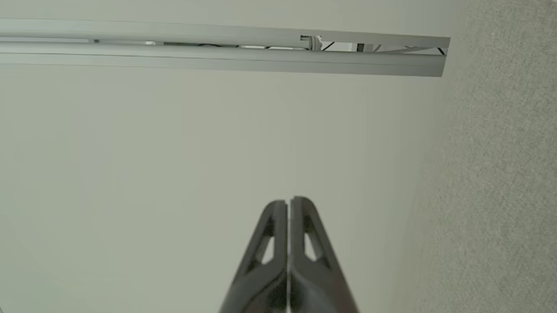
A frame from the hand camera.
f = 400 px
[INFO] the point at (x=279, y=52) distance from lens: 71.1 centimetres
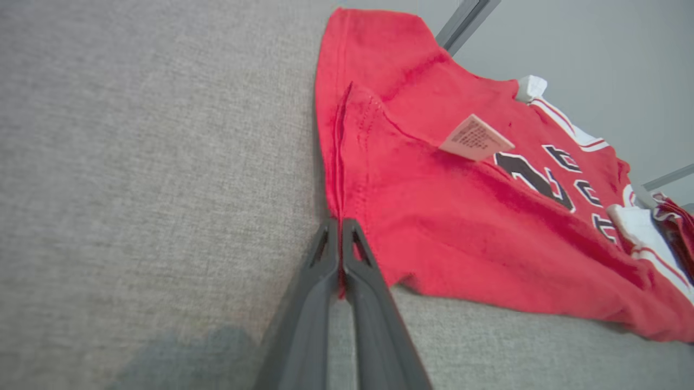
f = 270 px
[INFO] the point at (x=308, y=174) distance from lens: 12.3 centimetres
